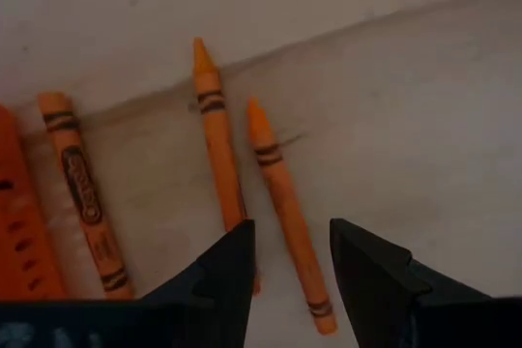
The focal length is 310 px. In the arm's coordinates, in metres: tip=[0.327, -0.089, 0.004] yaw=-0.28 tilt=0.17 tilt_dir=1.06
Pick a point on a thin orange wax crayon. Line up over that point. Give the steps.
Thin orange wax crayon: at (285, 213)
Going straight down, the gripper lands at: (295, 227)
Error right in the picture ≈ -0.004 m
Error up in the picture ≈ 0.006 m
Picture right, in the arm's axes = (cos(yaw), sin(yaw)) = (cos(-0.28), sin(-0.28)) = (0.961, -0.276)
Picture up, in the arm's axes = (-sin(yaw), cos(yaw)) = (0.276, 0.961)
Move = error right * picture right + error up * picture up = -0.004 * (0.961, -0.276) + 0.006 * (0.276, 0.961) = (-0.002, 0.007) m
Goal = tip + move = (0.327, -0.089) + (-0.002, 0.007) = (0.325, -0.082) m
Distance to move = sqrt((-0.002)^2 + 0.007^2) = 0.007 m
Already lined up (within 0.02 m)? 0.007 < 0.02, so yes
